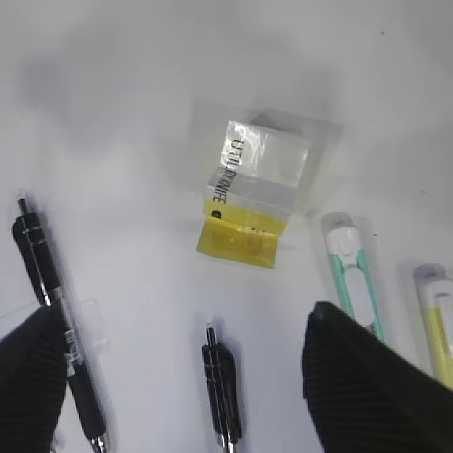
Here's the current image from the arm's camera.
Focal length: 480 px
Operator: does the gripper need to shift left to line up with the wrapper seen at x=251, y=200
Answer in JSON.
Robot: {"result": false}
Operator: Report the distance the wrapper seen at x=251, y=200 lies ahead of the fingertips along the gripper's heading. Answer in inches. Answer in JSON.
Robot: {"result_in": 3.7}
